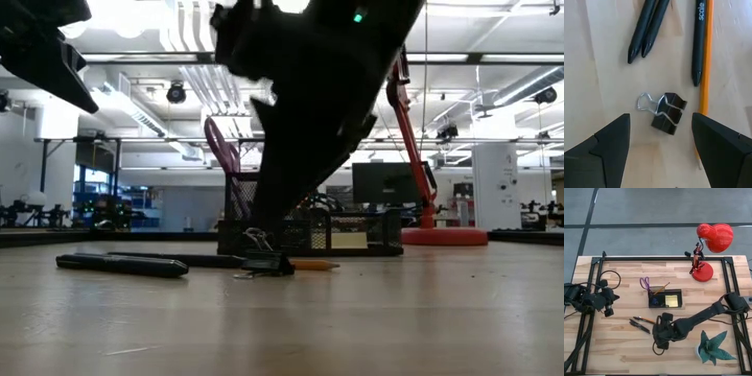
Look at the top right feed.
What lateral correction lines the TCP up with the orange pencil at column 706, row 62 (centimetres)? 4.4 centimetres to the right.
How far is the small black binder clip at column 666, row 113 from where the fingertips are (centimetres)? 3.5 centimetres.
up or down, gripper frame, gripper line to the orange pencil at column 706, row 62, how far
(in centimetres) 2.7 centimetres up.
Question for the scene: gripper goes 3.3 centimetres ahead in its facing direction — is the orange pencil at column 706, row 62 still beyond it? Yes.
